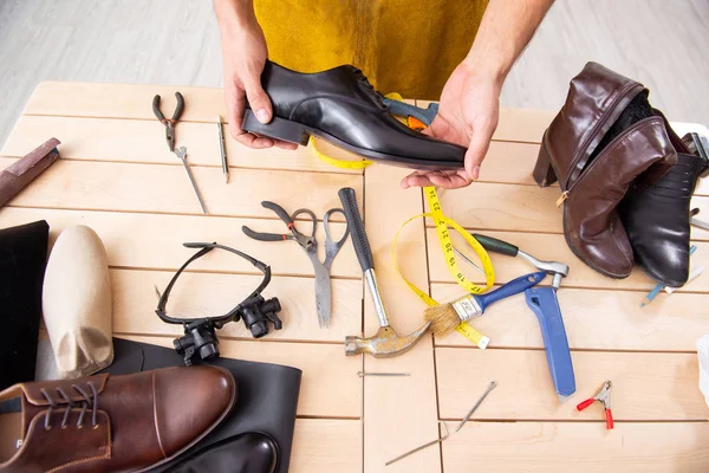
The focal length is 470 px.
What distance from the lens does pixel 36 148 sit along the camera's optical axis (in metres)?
1.18

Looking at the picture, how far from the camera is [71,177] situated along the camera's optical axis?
117 centimetres

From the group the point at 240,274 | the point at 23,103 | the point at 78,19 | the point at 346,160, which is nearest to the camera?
the point at 240,274

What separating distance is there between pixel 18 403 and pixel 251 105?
720 millimetres

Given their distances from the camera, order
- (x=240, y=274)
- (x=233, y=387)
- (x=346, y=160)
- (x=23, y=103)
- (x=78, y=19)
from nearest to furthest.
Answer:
(x=233, y=387), (x=240, y=274), (x=346, y=160), (x=23, y=103), (x=78, y=19)

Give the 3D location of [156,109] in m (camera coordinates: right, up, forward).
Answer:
(-0.54, 0.35, 1.27)

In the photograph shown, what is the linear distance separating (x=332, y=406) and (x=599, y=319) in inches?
24.6

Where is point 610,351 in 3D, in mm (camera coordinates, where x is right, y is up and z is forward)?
(553, -249, 1006)

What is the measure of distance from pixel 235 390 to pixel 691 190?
108 cm

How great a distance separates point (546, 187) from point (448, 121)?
1.10 feet

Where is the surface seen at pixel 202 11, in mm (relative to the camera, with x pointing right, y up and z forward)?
(-824, 1222, 2525)

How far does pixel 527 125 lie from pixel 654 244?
49 cm

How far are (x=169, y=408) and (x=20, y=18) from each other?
2437 millimetres

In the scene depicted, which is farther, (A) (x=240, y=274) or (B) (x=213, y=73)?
(B) (x=213, y=73)

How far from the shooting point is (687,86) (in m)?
2.40

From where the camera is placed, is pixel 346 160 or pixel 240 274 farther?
pixel 346 160

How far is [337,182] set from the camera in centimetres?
121

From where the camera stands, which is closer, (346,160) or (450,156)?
(450,156)

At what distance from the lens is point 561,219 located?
1202 mm

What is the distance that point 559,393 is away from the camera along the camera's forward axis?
36.3 inches

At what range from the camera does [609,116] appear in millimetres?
1001

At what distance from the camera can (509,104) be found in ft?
7.48

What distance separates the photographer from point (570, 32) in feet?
8.61
